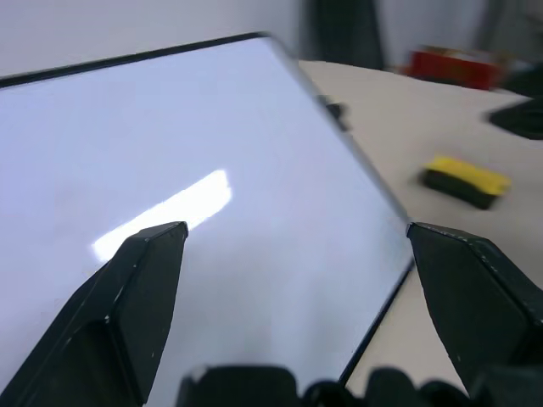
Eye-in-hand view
**Question:** Please compute the straight-line distance between the eraser located at 467,181 and point 302,270.
**Answer:** 22.4 cm

**Question:** From where this photo was taken, how far away is the eraser located at 467,181?
**Answer:** 32.3 cm

**Question:** Which is farther from the spot the photo was taken from, point 68,242 or point 193,58?
**Answer:** point 193,58

